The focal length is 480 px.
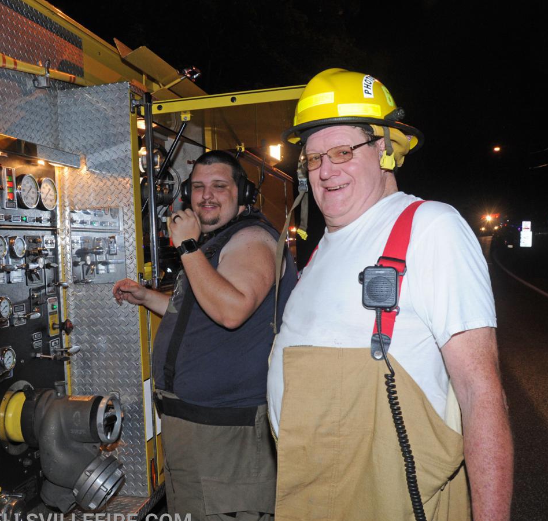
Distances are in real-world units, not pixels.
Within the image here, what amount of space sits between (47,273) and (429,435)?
107 inches

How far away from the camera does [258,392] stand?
277 cm

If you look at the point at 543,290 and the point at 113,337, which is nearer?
the point at 113,337

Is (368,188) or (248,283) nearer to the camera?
(368,188)

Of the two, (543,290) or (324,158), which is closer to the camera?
(324,158)

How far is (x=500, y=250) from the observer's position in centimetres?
4924

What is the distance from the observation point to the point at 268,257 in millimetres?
2799

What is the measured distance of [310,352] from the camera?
1701 mm

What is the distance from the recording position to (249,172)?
20.3 ft

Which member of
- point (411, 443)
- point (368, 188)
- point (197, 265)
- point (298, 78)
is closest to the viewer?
point (411, 443)

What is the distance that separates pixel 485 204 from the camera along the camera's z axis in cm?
7178

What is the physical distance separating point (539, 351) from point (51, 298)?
7.80 meters

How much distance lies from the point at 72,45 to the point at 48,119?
604 mm

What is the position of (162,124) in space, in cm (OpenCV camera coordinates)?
(-89, -109, 377)

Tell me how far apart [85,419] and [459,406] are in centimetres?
212

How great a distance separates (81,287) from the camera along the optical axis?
3.46 meters

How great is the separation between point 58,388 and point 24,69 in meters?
2.15

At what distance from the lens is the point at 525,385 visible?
6527 millimetres

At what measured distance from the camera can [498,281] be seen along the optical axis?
19.0 m

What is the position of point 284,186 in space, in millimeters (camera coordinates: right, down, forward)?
(192, -1335, 8579)

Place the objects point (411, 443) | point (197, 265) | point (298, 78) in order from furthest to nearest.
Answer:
point (298, 78) → point (197, 265) → point (411, 443)

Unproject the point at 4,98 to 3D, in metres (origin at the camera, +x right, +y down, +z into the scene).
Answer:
(-1.67, -1.00, 2.91)

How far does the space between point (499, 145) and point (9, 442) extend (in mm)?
46189
